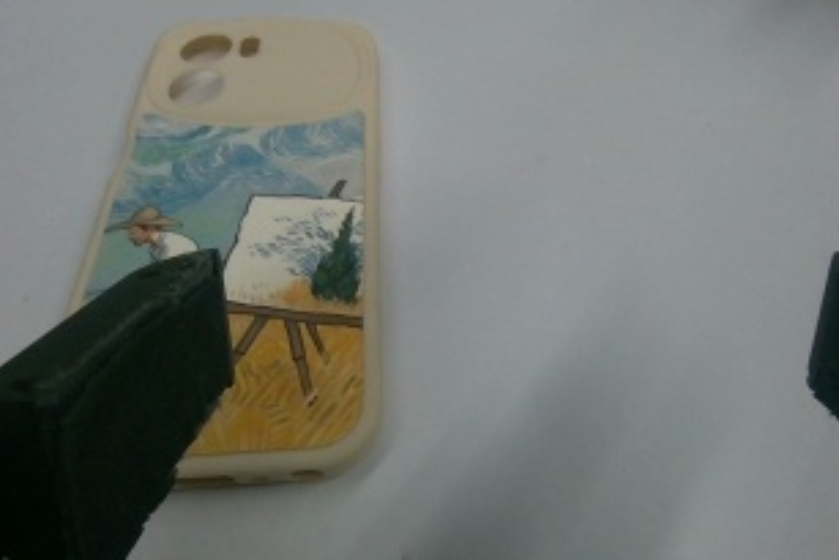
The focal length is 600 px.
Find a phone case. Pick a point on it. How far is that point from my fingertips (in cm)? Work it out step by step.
Where the fingertips would meet: at (518, 271), depth ≈ 11.4 cm
Phone case: at (244, 181), depth ≈ 19.0 cm
Ahead = object depth - fingertip depth = 19.0 - 11.4 = 7.6 cm
Right of the fingertips ≈ -8.1 cm
Down from the fingertips ≈ -2.4 cm
Total distance = sqrt(ahead^2 + right^2 + down^2) = sqrt(7.6^2 + (-8.1)^2 + (-2.4)^2) = 11.4 cm
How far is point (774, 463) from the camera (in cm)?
16.3
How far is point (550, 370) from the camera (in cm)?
17.2
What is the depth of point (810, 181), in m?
0.227
